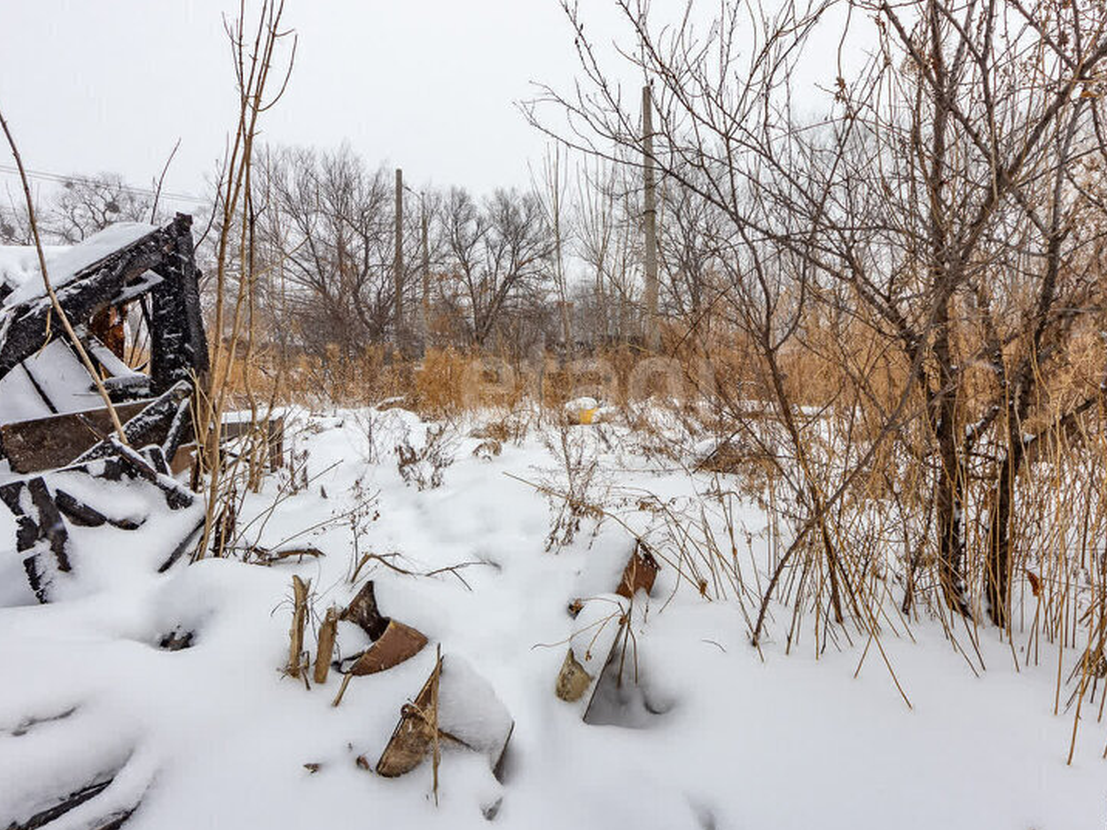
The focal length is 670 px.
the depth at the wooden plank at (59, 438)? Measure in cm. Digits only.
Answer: 351
